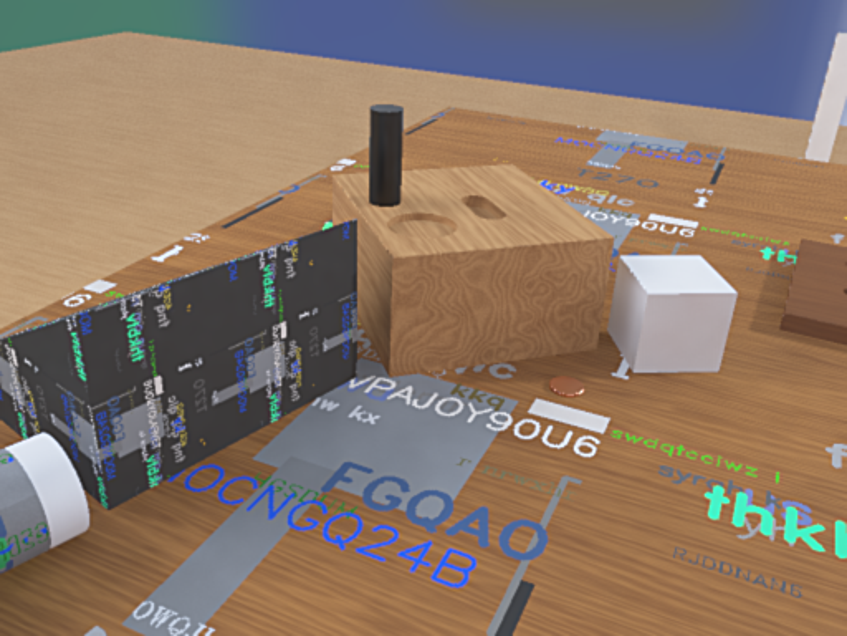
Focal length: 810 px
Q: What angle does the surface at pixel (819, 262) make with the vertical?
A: 90 degrees.
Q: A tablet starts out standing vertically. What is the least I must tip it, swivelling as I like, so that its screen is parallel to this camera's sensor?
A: 27 degrees.
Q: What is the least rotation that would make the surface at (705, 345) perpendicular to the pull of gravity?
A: 90 degrees.
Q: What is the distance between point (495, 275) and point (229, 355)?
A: 150 millimeters.
